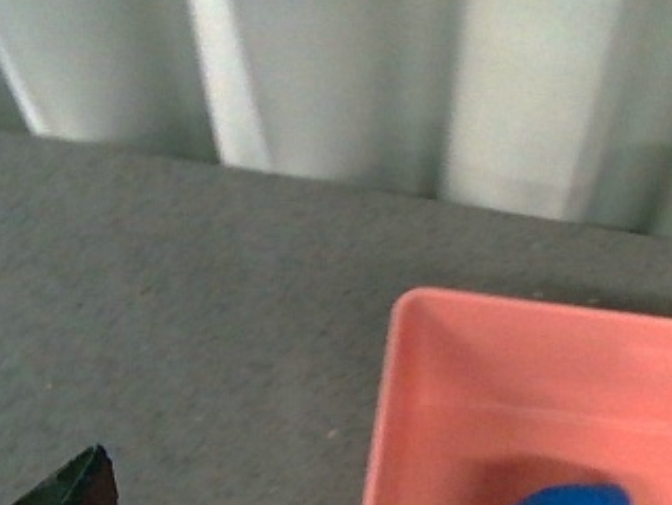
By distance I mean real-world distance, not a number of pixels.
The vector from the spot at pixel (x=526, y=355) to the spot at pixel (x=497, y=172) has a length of 15 cm.
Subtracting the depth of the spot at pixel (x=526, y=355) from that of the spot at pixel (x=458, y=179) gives 14 cm.
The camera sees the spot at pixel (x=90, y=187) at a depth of 59 cm.
